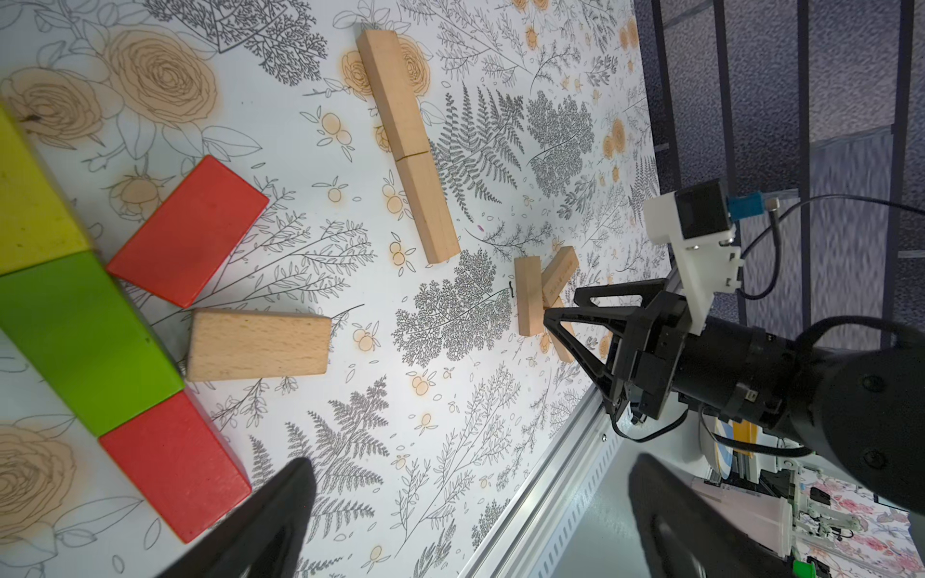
how much further does the gripper need to advance to be level with the tan arm block located at x=242, y=344
[mm]
=> That'd be 62 millimeters.
To get the red block located at x=168, y=259 straight ahead of the gripper, up or down in its camera view?
=> Move up in the image.
How far sideways must you move the gripper to be aligned with the tan arm block located at x=242, y=344 in mm?
=> Best guess: 106 millimeters to the left.
up/down in my cam frame to face the green painted brick
=> Should be up.
In the approach direction, what's the distance between the fingertips and the red block located at x=168, y=259 in mm?
=> About 63 millimeters.
how far do the fingers have to go forward to get to the green painted brick
[mm]
=> 38 millimeters forward.
Need the left-right offset of the green painted brick wrt the fingertips. [mm]
=> 138 millimeters to the left.
